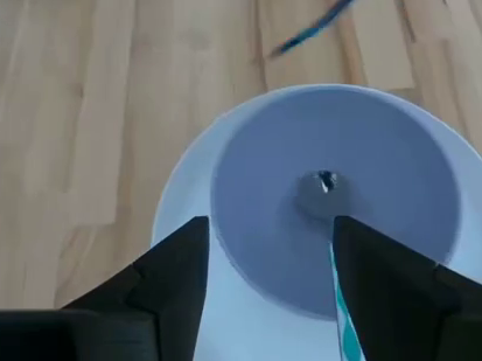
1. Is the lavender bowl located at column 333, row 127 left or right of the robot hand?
Right.
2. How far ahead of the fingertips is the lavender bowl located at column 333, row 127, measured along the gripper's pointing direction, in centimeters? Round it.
Around 17 centimeters.
